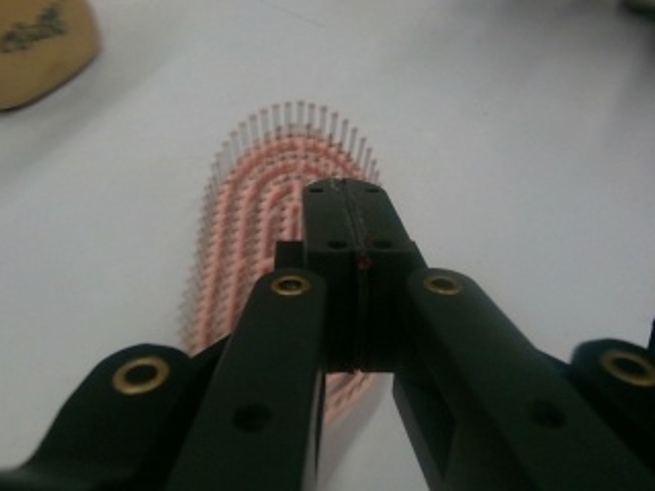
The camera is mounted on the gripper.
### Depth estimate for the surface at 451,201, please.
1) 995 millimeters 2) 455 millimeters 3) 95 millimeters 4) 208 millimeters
4

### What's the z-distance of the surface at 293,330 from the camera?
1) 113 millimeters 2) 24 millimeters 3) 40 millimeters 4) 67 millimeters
4

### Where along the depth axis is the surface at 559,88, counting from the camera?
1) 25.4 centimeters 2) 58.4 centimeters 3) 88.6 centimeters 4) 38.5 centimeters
1

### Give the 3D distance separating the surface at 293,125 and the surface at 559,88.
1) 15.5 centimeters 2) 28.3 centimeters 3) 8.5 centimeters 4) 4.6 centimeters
1

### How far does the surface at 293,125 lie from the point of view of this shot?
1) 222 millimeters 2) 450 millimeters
1

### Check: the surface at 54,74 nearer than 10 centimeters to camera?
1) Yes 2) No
2

